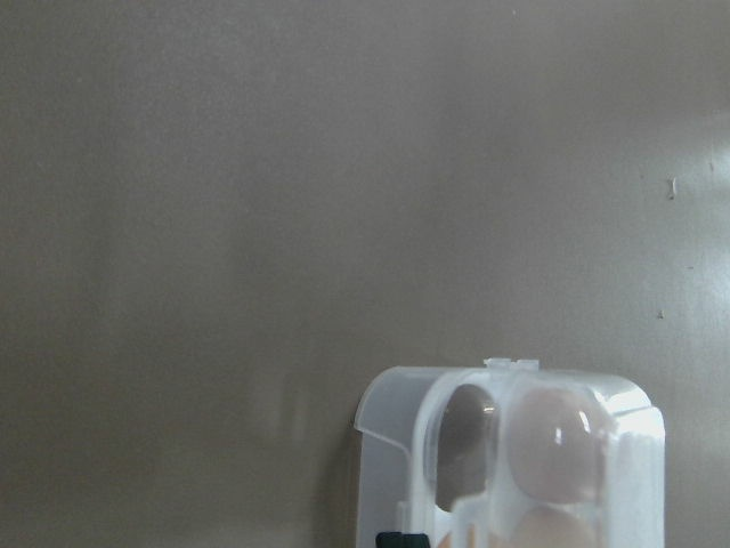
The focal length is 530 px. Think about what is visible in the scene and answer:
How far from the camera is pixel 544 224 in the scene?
0.281 m

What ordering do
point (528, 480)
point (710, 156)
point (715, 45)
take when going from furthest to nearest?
point (715, 45) → point (710, 156) → point (528, 480)

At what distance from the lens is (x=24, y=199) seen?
126mm

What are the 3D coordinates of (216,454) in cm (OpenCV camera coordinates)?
(-4.3, 5.1, 15.4)

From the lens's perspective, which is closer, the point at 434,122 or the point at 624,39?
the point at 434,122

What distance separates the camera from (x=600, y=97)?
33.4 centimetres

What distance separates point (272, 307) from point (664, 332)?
32.7 centimetres

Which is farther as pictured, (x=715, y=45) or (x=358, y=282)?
(x=715, y=45)

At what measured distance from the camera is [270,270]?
16.9 centimetres

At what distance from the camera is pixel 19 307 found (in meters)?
0.124

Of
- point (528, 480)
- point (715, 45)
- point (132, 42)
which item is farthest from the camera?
point (715, 45)

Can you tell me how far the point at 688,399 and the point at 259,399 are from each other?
0.376 m

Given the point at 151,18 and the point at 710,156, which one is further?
the point at 710,156

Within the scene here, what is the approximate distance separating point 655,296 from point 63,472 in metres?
0.374

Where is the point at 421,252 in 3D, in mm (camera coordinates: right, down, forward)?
(23, -10, 217)

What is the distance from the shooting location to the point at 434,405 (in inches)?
6.73

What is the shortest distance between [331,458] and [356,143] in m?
0.113

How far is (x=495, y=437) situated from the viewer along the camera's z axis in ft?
0.622

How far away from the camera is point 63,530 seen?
12.7cm

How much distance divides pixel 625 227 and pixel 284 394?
0.901 feet

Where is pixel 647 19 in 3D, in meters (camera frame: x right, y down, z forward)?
(0.211, -0.193, 0.396)

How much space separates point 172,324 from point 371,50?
0.128m

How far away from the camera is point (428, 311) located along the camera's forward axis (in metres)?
0.217
